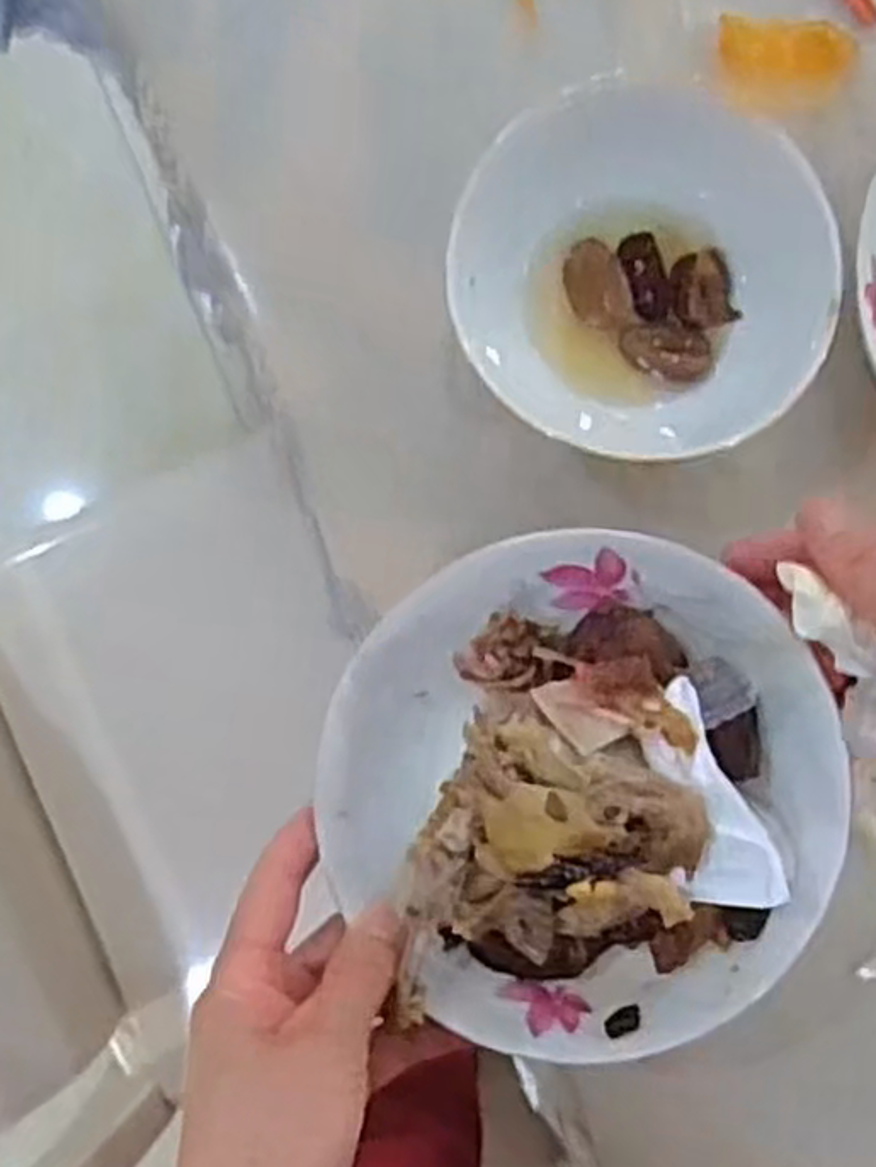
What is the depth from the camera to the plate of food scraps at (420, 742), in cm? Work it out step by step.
Edges: (311, 796), (852, 796)
Actual size across the view ≈ 17.2 cm
Size in pixels = 852 - 311 = 541 px
Focal length ≈ 1210 px
Distance from the camera = focal length · actual size / size in pixels = 1210 · 17.2 / 541 = 38.5 cm
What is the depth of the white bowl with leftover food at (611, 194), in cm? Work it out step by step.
Edges: (445, 270), (843, 270)
Actual size across the view ≈ 14.7 cm
Size in pixels = 843 - 445 = 398 px
Distance from the camera = focal length · actual size / size in pixels = 1210 · 14.7 / 398 = 44.7 cm
